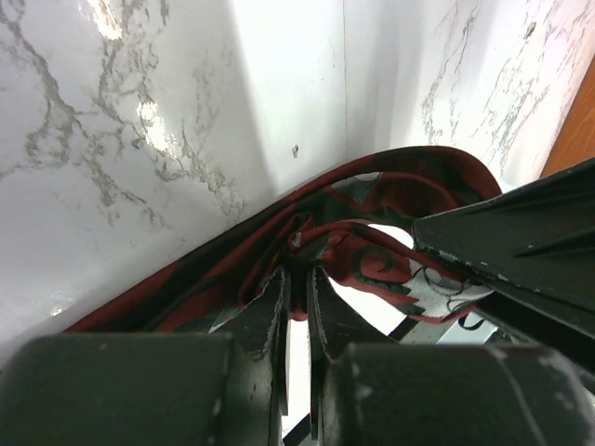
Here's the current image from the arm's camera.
[INFO] closer to viewer the surface at [182, 338] vs the surface at [230, 135]: the surface at [182, 338]
[INFO] which farther the surface at [451, 255] vs the surface at [461, 148]: the surface at [461, 148]
[INFO] camera-to-surface at [489, 290] distance: 0.13 m
[INFO] the surface at [204, 85] depth value: 0.10 m
